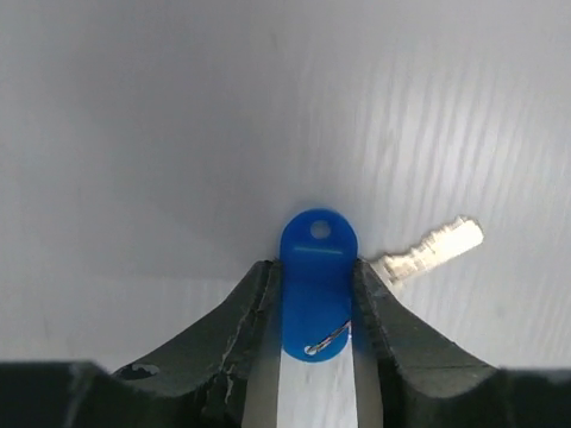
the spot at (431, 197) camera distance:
0.16 meters
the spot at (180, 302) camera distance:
0.18 meters
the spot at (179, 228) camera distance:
0.17 meters
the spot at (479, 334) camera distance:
0.18 meters
